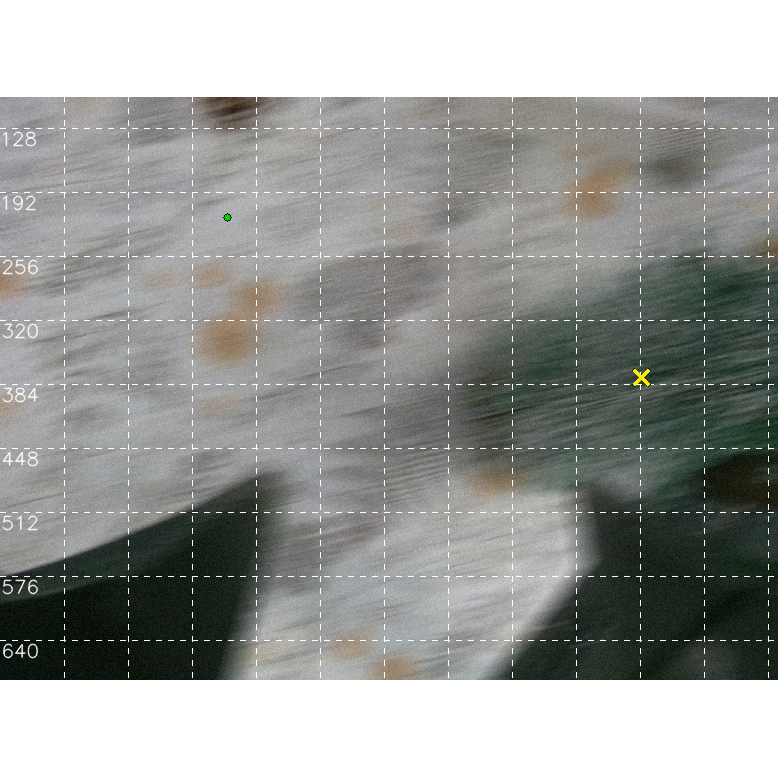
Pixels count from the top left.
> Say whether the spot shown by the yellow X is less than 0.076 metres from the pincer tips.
No.
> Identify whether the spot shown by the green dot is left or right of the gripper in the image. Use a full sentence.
To bring the tool in line with the spot shown by the green dot, nudge it left.
